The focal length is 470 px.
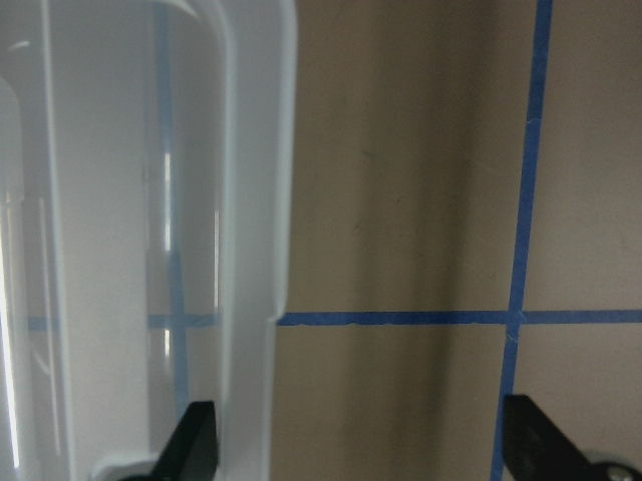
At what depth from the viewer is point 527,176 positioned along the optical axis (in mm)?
316

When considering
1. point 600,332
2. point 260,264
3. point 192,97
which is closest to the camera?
point 192,97

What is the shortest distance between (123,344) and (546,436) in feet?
0.946

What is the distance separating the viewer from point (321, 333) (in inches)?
13.14

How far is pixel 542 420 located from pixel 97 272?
0.937 feet

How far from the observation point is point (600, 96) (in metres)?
0.306

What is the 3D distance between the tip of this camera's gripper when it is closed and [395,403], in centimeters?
20.3

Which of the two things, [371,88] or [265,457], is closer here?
[371,88]

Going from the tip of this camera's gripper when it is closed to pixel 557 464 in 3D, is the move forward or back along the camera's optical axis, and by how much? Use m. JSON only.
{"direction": "back", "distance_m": 0.049}

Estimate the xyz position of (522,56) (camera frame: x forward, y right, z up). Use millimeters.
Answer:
(299, 128, 118)

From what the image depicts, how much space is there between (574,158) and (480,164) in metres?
0.064

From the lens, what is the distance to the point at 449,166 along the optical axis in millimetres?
312

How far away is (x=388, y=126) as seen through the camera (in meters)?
0.305

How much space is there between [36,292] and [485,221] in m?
0.309

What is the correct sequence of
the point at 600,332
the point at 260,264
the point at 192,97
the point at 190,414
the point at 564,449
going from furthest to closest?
the point at 600,332, the point at 260,264, the point at 192,97, the point at 190,414, the point at 564,449

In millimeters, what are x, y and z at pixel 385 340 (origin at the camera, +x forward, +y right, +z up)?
(337, 45, -72)

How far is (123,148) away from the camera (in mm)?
299

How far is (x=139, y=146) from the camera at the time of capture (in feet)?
0.982

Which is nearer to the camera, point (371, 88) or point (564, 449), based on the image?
point (564, 449)

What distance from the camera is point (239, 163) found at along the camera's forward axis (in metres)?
0.305

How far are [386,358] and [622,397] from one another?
0.614ft

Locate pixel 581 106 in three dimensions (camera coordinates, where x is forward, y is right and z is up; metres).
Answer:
(0.307, 0.170, 0.088)

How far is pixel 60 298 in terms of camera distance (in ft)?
1.042

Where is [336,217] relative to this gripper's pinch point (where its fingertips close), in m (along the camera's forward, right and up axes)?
(0.156, -0.003, 0.073)

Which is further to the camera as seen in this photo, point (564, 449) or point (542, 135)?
point (542, 135)

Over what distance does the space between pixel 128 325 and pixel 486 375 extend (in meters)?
0.260

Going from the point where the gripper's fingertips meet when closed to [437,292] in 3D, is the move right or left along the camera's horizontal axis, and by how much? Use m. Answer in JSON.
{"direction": "right", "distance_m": 0.070}
